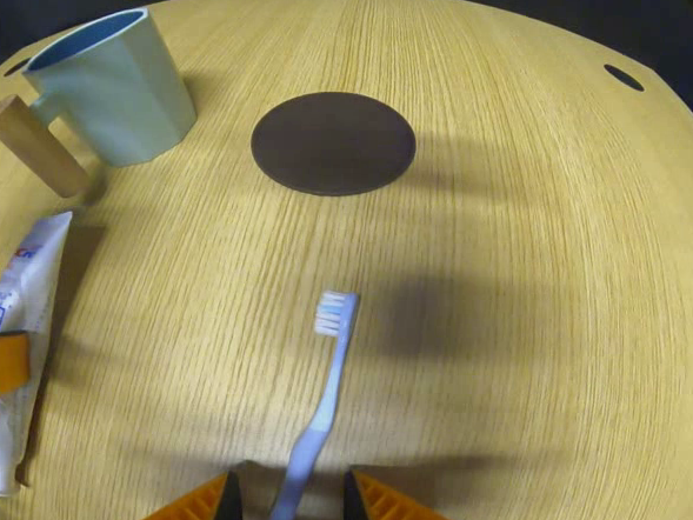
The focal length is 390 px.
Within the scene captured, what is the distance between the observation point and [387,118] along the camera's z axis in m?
0.208

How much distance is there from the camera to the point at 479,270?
0.166 meters

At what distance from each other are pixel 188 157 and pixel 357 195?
0.100 m

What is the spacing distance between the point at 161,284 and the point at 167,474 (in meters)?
0.098

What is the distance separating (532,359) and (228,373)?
0.131 m

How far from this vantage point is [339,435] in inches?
5.16

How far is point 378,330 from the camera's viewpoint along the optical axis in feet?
0.497

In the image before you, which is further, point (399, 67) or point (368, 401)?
point (399, 67)

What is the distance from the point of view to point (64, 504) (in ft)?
0.339

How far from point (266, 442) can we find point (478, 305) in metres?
0.110

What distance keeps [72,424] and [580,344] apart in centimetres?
24.4

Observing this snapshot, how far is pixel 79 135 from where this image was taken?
167 millimetres

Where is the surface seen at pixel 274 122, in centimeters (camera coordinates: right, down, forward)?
(-3.8, -9.2, 20.4)

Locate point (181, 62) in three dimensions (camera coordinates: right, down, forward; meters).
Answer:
(-0.125, -0.196, 0.255)

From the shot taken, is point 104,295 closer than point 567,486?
No

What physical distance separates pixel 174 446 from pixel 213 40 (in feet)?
1.157

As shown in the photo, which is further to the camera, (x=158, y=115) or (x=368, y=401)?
(x=158, y=115)

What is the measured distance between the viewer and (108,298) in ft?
0.508

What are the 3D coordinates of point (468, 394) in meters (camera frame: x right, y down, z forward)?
(0.052, 0.059, 0.140)

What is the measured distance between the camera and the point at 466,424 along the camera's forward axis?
134mm

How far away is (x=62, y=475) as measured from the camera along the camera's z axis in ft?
0.363
